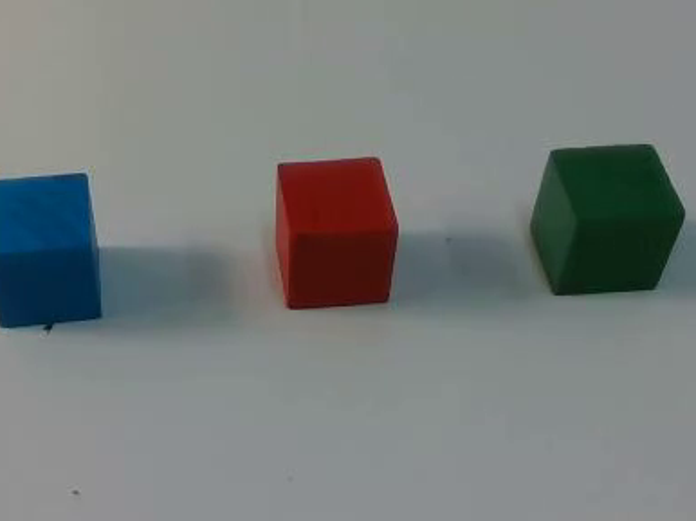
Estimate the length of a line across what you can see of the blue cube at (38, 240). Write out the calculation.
True size ~ 6.8 cm
Opposite edges: (33, 178), (45, 327)
Apparent size = sqrt((45 - 33)**2 + (327 - 178)**2) = 149 px
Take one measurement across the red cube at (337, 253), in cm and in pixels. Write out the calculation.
True size ~ 6.6 cm
Opposite edges: (331, 159), (341, 305)
Apparent size = sqrt((341 - 331)**2 + (305 - 159)**2) = 146 px
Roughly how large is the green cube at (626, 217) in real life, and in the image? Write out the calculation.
True size ~ 7.4 cm
Opposite edges: (530, 223), (683, 215)
Apparent size = sqrt((683 - 530)**2 + (223 - 215)**2) = 153 px
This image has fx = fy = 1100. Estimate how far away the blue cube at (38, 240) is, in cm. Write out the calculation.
Distance = focal length * true size / apparent size = 1100 * 6.8 / 149 = 50.2 cm
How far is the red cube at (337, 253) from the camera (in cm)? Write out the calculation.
Distance = focal length * true size / apparent size = 1100 * 6.6 / 146 = 49.7 cm
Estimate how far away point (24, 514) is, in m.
0.44
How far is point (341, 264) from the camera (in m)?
0.49
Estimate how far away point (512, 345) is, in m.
0.49
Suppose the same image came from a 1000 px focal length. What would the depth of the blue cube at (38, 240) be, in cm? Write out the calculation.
Distance = focal length * true size / apparent size = 1000 * 6.8 / 149 = 45.6 cm
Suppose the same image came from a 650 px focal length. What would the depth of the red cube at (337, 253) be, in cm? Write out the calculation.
Distance = focal length * true size / apparent size = 650 * 6.6 / 146 = 29.4 cm
